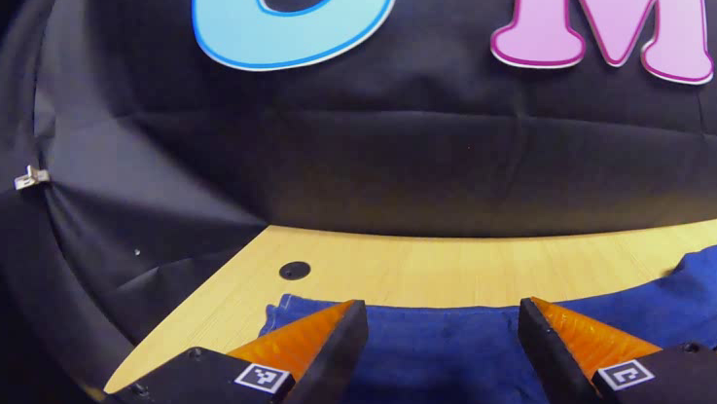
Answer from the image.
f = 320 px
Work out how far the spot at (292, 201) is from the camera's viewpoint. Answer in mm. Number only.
550
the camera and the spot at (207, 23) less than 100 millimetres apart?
nope
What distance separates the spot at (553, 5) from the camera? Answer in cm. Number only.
23.3
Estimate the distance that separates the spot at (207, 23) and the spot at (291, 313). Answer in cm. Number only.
46.5
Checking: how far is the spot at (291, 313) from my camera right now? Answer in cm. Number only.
40.6
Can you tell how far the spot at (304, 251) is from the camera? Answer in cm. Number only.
56.8
